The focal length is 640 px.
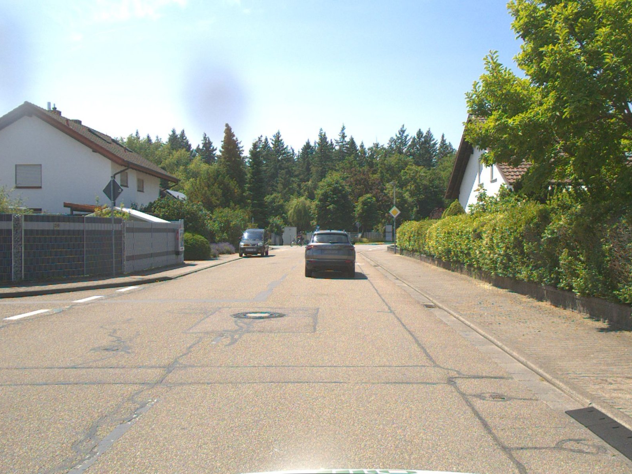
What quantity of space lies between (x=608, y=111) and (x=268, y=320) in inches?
292

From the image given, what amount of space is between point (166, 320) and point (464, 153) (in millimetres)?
30440

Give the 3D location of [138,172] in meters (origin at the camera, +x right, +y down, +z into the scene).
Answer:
(-12.08, -4.15, 43.56)

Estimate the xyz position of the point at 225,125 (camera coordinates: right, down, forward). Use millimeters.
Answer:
(-9504, -11152, 67391)

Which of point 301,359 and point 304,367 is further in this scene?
point 301,359

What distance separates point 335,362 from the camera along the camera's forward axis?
7505 millimetres

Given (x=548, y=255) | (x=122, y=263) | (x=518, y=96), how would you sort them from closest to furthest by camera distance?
(x=518, y=96)
(x=548, y=255)
(x=122, y=263)

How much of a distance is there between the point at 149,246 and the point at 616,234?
20322 mm

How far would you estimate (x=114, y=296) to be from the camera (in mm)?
15249

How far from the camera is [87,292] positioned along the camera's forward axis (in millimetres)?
16500

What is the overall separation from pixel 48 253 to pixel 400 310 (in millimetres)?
11775

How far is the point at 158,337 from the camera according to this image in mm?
9246

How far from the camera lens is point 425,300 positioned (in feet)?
49.4

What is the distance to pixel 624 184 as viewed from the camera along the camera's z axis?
427 inches

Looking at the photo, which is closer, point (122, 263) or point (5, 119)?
point (122, 263)

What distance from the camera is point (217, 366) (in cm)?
709

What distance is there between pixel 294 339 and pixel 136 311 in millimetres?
4422

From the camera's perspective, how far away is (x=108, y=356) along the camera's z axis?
25.1 feet

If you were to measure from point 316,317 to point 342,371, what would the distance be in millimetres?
4215

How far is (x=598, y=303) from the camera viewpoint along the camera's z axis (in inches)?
435

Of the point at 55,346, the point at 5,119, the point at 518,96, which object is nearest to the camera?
the point at 55,346

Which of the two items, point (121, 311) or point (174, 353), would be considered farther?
point (121, 311)

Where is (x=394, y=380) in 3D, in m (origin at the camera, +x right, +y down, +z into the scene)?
(0.83, 1.44, 6.71)
